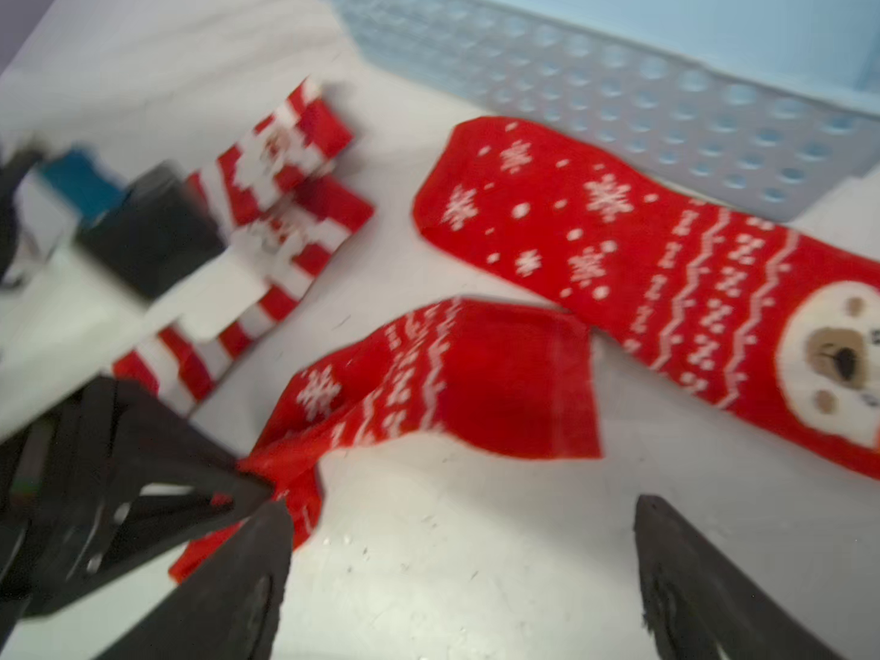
In the left-right direction, the polar bear located at column 858, row 349 is displaced from the claw by 160 mm right.
Before approaching the blue basket located at column 770, row 73, the arm must first move 98 mm right and 88 mm up.
Projected onto the approach axis, the distance from the fingertips to the snowflake sock located at column 814, row 339 comes to 79 mm.
The approach-axis offset between the TCP and the blue basket located at column 770, row 73 is 83 mm.
The axial distance from the jaws to the polar bear located at column 858, row 349 is 75 mm.
